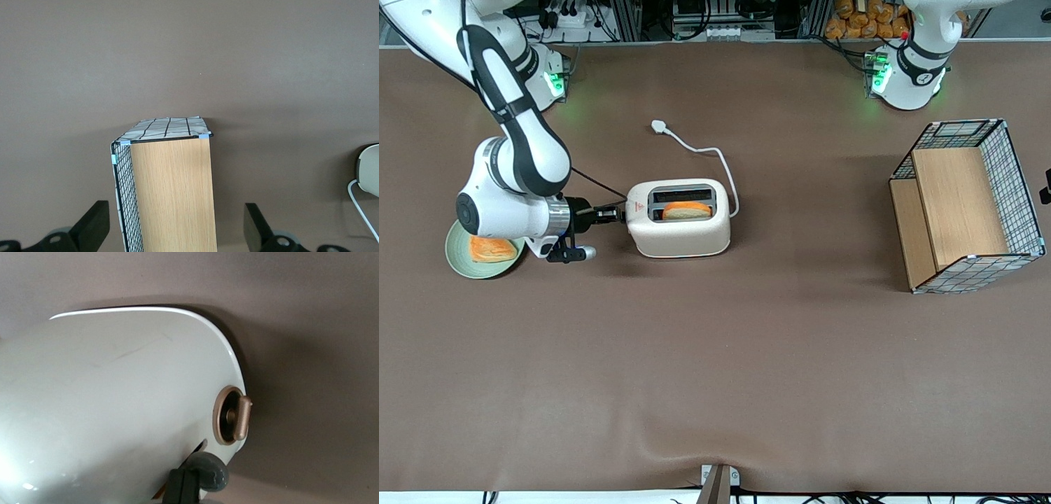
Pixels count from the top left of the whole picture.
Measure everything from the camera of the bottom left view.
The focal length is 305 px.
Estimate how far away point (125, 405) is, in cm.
14.8
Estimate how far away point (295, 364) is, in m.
0.208
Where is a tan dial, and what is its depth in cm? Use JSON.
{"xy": [232, 416], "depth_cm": 20.3}
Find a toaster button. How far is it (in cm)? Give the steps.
Location: (211, 472)
Endpoints: (189, 455), (225, 486)
Apparent span = √((225 − 189)² + (486 − 455)²) = 48 px
True span ≈ 2.5 cm
Distance from the camera = focal length × true span / apparent span = 305 × 2.5 / 48 = 15.9 cm
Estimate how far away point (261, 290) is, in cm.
19.6
